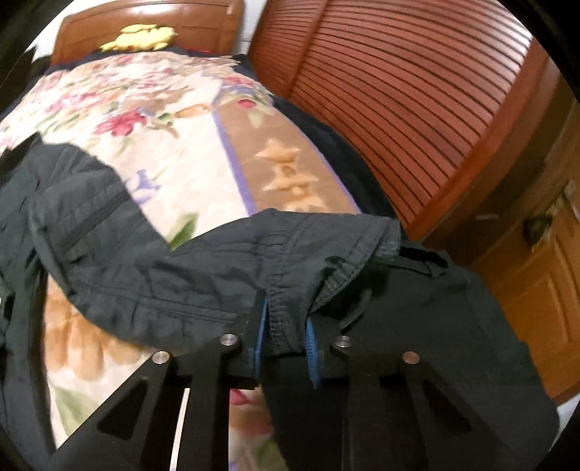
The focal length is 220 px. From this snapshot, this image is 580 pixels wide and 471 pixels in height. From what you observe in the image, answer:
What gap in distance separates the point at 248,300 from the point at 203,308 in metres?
0.036

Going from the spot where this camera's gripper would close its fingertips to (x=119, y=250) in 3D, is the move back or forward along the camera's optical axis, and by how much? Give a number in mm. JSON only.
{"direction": "forward", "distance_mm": 61}

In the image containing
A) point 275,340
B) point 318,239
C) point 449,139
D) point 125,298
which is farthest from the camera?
point 449,139

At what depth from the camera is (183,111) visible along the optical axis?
0.418 meters

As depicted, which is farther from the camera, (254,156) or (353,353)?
(254,156)

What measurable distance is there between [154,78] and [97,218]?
31.88 inches

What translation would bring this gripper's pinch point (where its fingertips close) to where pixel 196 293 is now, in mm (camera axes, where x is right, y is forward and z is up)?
(-60, 13, 0)

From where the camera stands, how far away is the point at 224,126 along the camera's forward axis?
0.377 m

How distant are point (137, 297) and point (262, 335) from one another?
0.422 ft

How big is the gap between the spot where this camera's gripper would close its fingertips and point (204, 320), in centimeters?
5.8

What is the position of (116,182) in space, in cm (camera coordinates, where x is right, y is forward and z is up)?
(-22.2, 22.9, 7.7)

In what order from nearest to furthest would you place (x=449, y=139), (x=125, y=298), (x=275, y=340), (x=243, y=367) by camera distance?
(x=243, y=367) < (x=275, y=340) < (x=125, y=298) < (x=449, y=139)

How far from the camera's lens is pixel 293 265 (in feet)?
0.390

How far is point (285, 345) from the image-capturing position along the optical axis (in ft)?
0.338

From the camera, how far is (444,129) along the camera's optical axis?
10.81 inches

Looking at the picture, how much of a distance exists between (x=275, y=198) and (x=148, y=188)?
18.8 cm

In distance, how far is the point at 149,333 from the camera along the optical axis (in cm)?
14.2

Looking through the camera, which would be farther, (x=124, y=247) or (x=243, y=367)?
(x=124, y=247)

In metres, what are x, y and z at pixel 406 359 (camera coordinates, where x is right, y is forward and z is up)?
(0.043, 0.061, -0.041)

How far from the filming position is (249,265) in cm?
13.4

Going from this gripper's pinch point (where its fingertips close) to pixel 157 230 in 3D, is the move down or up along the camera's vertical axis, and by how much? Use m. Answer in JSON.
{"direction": "up", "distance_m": 0.047}

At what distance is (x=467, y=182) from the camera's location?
253mm

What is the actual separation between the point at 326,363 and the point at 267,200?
0.816ft

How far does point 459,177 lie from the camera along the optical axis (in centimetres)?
26.7

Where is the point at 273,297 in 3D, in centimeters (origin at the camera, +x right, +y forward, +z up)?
(-0.5, 11.0, -2.9)

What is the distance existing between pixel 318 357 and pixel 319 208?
244mm

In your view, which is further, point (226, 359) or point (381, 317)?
point (381, 317)
